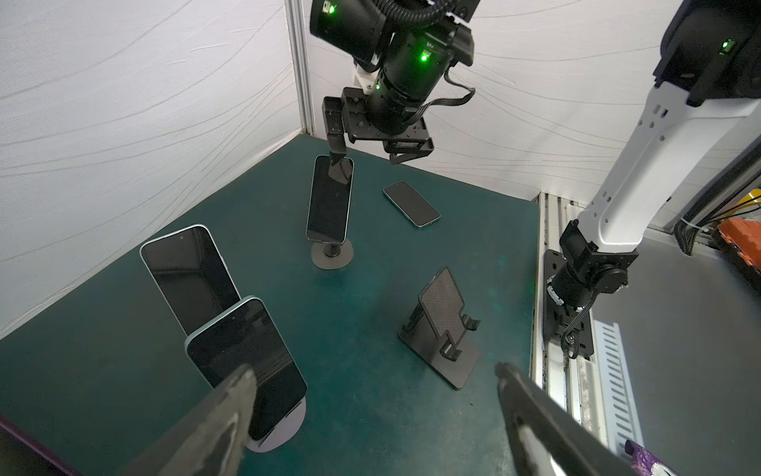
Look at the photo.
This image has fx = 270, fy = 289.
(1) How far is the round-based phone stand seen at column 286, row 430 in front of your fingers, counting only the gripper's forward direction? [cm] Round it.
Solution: 13 centimetres
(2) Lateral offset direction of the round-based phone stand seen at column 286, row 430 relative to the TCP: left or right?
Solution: left
